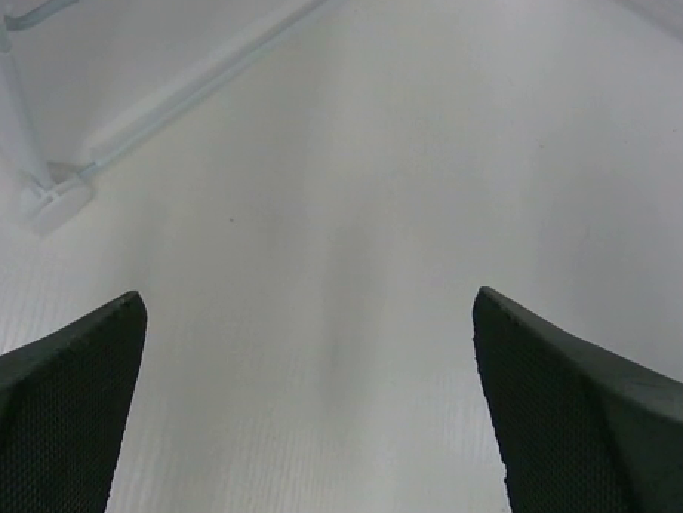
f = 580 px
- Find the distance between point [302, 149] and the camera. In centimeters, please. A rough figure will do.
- 37 cm
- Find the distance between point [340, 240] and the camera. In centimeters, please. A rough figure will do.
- 37 cm
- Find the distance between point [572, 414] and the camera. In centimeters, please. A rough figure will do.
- 9 cm
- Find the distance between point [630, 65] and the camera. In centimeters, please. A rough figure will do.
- 51 cm
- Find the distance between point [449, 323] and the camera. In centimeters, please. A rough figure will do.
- 38 cm
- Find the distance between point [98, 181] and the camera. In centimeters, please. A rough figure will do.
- 32 cm
